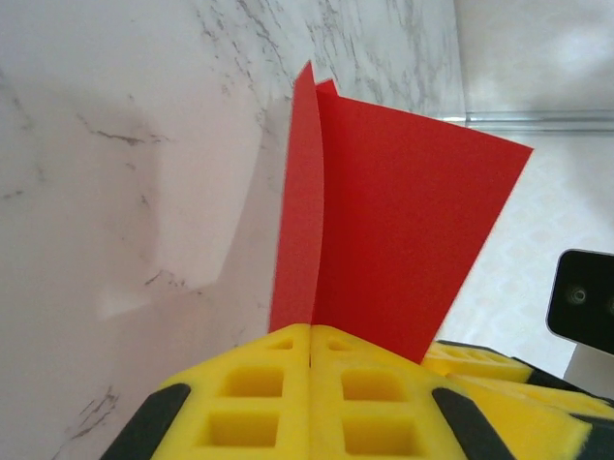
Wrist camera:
> Please report the distance between the lens and the paper at (x=385, y=230). Measure in centimetres. No need to be exact.
11
> Is pixel (x=559, y=398) or pixel (x=447, y=45) the nearer one?
pixel (x=559, y=398)
> Report the depth value at pixel (x=560, y=220). Measure in centimetres. No need to be exact.
67
> What's the difference between how far pixel (x=210, y=262) is and how far pixel (x=208, y=402) is from the camera (centimetres)? No need to be exact.
7
> Assess if pixel (x=46, y=291) is at a larger distance from the camera than pixel (x=257, y=97). Write 1 for yes and 0 for no.
0
> How much is the distance from the paper at (x=385, y=230) to pixel (x=210, y=262) (centimetres)? No need to be exact.
6
